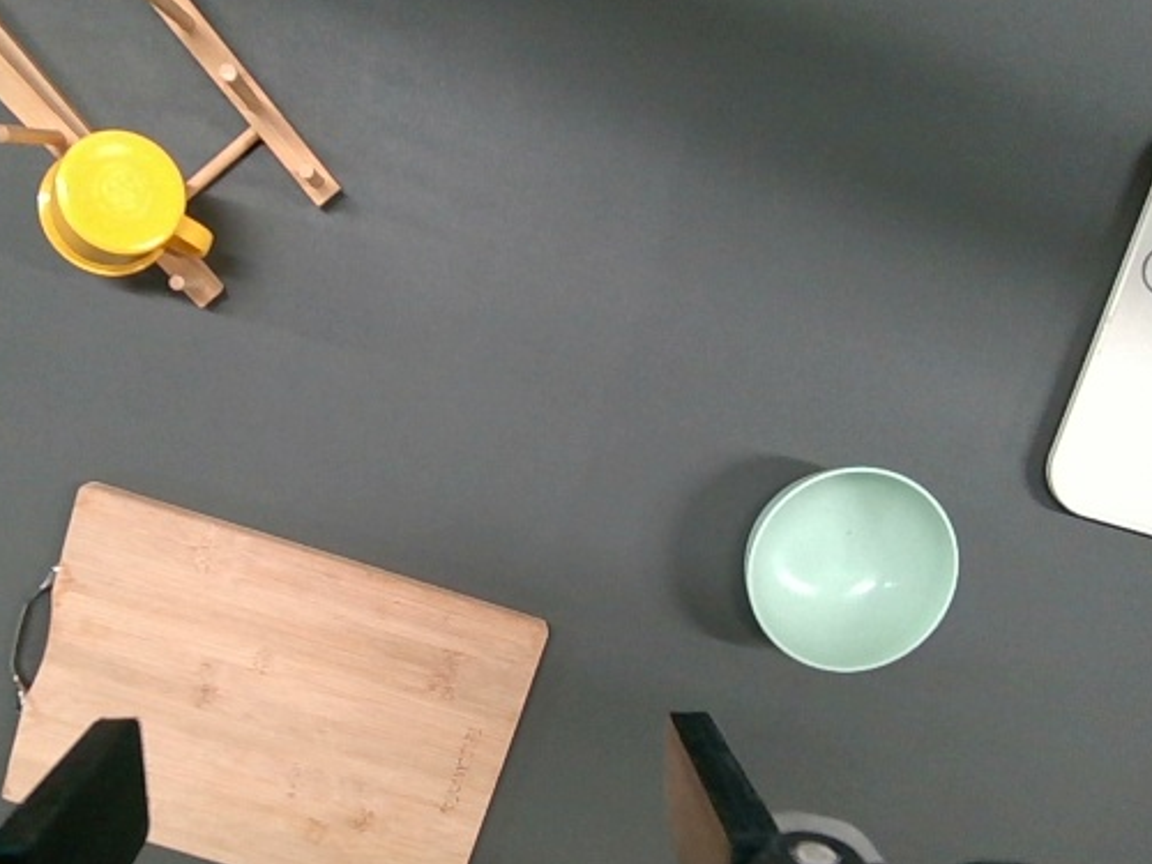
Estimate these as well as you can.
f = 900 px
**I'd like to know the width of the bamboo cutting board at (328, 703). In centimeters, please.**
32.6 cm

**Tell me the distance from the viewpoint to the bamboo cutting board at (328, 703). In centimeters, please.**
61.7 cm

